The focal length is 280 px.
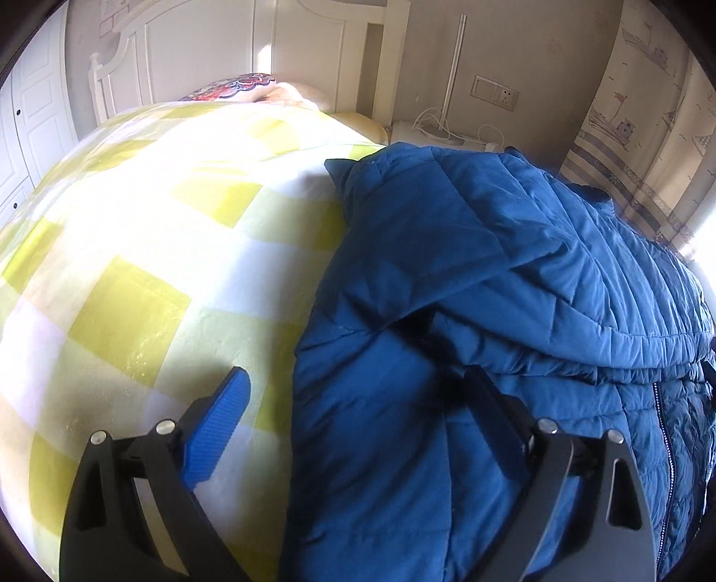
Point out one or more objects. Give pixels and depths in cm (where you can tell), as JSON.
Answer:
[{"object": "patterned pillow", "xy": [233, 85], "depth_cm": 53.0}, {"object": "large blue quilted jacket", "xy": [492, 269], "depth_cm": 9.2}, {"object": "curtain", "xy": [640, 112]}, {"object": "yellow-and-white checked sheet", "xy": [157, 224], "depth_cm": 13.6}, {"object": "wall socket", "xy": [497, 92], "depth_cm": 68.4}, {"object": "white headboard", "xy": [269, 45]}]

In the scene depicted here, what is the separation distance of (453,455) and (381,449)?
0.029 metres

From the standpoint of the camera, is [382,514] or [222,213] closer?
[382,514]

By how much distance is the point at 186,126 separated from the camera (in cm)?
18.6

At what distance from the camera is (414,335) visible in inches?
4.44

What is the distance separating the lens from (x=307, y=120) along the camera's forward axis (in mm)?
275

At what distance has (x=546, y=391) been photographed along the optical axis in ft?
0.330

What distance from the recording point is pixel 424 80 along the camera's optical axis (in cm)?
71.1

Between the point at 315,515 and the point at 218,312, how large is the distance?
0.368 feet

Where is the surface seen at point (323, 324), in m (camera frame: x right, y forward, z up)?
(-0.013, 0.111, -0.012)

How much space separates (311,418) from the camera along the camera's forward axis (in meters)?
0.095

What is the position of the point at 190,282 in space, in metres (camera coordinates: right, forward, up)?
(-0.096, 0.139, 0.007)

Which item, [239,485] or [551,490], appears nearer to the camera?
[551,490]

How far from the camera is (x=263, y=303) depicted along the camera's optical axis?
5.76 inches

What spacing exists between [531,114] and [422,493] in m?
1.152

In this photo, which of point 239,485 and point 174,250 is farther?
point 174,250

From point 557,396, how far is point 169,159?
290 mm

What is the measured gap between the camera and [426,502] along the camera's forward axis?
7.6 cm
